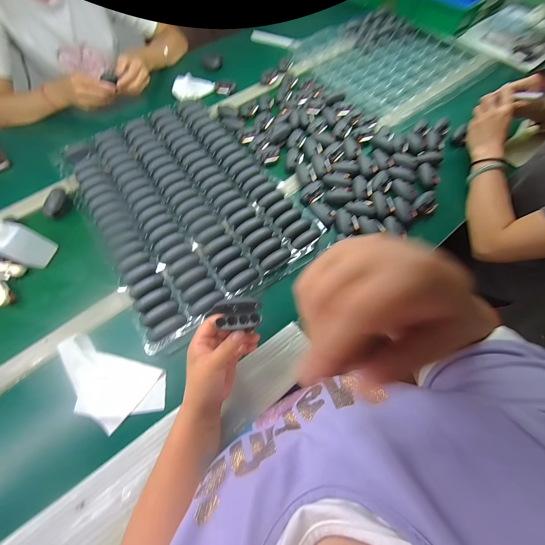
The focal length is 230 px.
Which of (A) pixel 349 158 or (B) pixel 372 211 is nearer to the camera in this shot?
(B) pixel 372 211

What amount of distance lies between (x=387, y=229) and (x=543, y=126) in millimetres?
489

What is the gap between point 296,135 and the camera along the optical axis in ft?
1.907

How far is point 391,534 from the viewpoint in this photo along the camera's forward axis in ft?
0.498

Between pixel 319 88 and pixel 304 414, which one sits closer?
pixel 304 414

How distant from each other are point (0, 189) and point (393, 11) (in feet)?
4.257

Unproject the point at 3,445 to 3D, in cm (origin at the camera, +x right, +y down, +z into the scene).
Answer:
(-47.7, 30.6, 40.7)

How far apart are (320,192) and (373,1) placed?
0.843 m

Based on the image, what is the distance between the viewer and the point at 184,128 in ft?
1.945

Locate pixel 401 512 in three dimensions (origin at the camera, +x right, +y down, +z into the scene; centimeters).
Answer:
(8.7, 16.1, 15.5)

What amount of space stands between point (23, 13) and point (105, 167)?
437mm

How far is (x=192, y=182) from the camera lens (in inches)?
20.87

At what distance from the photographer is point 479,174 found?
1.609 feet

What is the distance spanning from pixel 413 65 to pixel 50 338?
1.131 metres

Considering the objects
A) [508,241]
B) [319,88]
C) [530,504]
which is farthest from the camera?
[319,88]

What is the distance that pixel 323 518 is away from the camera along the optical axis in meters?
0.179

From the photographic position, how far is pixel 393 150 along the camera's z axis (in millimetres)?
551

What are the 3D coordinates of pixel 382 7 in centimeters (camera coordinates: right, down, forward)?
(37.5, -90.7, 78.6)

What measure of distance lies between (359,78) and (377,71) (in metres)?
0.068

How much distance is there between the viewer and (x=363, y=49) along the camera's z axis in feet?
2.365

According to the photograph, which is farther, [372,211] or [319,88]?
[319,88]

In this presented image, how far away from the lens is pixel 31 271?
0.472 metres

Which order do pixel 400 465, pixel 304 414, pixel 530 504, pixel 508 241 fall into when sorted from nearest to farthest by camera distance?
pixel 530 504 < pixel 400 465 < pixel 304 414 < pixel 508 241
